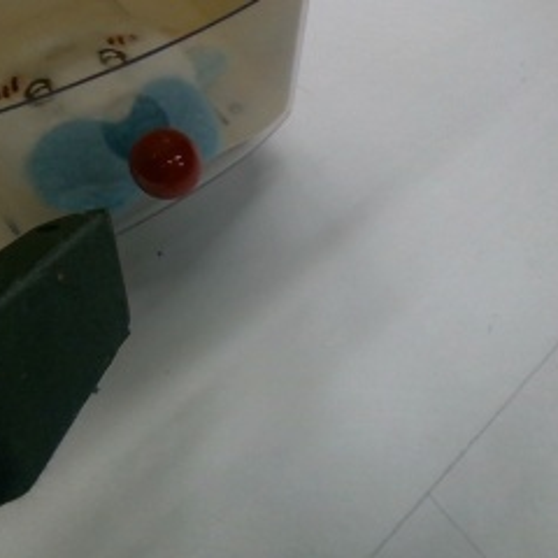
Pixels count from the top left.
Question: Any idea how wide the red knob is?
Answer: 1.7 centimetres

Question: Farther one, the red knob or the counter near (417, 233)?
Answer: The counter

